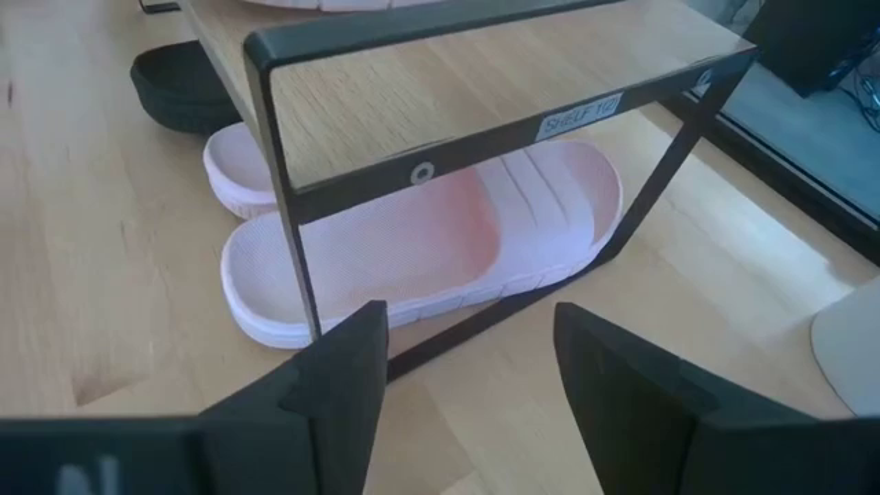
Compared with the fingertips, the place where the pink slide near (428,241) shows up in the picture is higher.
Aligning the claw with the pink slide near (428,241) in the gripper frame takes 0.017 m left and 0.032 m down.
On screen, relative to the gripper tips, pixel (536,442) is lower.
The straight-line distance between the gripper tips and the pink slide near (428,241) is 0.154 m.
